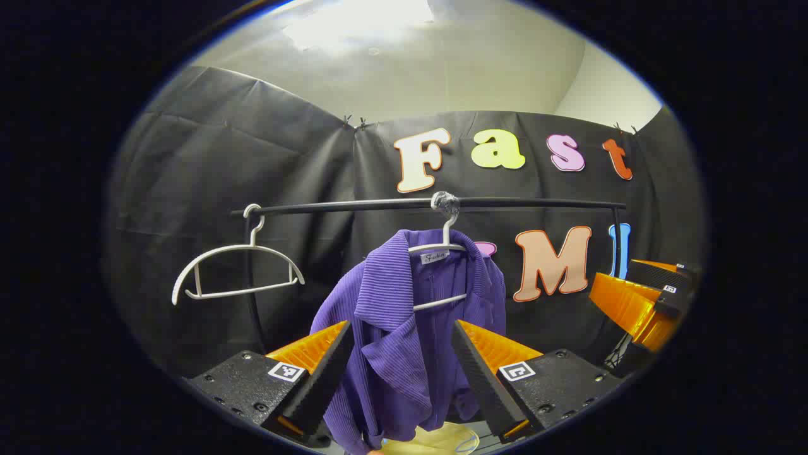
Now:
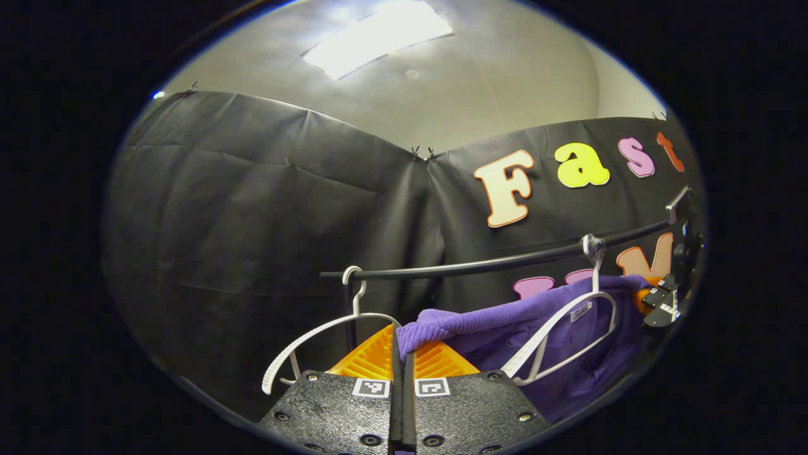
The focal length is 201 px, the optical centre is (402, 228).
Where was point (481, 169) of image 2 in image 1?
[401, 140]
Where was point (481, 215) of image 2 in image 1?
[393, 180]
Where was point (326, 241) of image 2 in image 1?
[245, 192]
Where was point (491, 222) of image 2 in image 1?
[400, 188]
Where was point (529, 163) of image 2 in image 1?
[445, 140]
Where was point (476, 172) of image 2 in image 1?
[396, 142]
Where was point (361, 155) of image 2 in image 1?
[291, 119]
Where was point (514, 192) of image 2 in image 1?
[425, 163]
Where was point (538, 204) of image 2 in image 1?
[446, 176]
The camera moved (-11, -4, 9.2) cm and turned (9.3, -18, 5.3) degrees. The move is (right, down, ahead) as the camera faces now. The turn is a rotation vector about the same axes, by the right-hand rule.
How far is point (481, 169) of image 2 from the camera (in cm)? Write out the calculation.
Match in image 1: (401, 140)
Lens distortion: too large to triangulate
Depth ≈ 83.7 cm
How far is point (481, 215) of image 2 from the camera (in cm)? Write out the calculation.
Match in image 1: (393, 180)
Lens distortion: too large to triangulate
Depth ≈ 78.5 cm
